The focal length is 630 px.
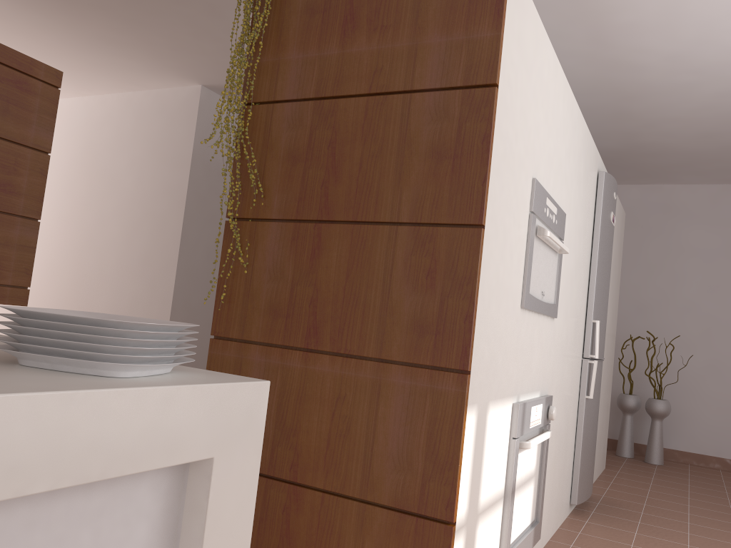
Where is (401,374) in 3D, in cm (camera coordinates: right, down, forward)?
(10, 28, 179)

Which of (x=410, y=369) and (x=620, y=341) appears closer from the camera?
(x=410, y=369)

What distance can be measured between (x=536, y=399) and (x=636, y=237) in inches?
163

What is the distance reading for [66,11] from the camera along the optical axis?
3660mm

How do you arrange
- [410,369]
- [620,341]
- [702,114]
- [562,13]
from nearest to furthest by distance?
[410,369] → [562,13] → [702,114] → [620,341]

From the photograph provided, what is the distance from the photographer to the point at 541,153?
230cm

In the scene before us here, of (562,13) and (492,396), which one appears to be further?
(562,13)

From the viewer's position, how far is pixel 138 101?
491cm

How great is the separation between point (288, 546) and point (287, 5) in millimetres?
1739

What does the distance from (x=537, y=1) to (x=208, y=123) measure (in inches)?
104

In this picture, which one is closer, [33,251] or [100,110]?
[33,251]

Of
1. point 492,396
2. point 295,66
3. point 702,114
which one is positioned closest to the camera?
point 492,396

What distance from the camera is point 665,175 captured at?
562cm

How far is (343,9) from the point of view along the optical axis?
203cm

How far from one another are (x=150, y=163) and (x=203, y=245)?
0.74 meters

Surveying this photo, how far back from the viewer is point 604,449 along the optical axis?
4.75 m

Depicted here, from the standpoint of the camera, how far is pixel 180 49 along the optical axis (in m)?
4.02

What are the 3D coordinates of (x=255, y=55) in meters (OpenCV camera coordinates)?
(-0.38, -0.75, 2.17)

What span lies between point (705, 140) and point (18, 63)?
4432 millimetres

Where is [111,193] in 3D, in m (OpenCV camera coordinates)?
(-1.98, -0.63, 4.92)

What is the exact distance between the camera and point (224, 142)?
488 centimetres

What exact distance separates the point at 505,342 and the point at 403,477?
56cm

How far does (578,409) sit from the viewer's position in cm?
345
